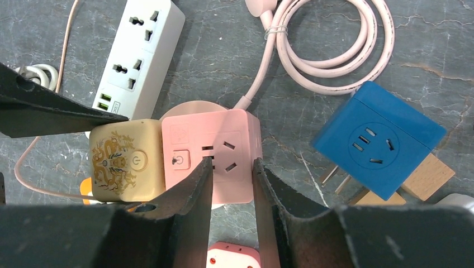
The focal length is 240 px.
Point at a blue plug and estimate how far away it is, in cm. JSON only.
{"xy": [377, 138], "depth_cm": 15.8}
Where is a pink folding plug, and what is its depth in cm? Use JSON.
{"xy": [218, 135], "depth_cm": 15.4}
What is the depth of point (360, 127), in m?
0.160
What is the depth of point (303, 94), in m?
0.226
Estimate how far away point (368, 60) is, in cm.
21.4
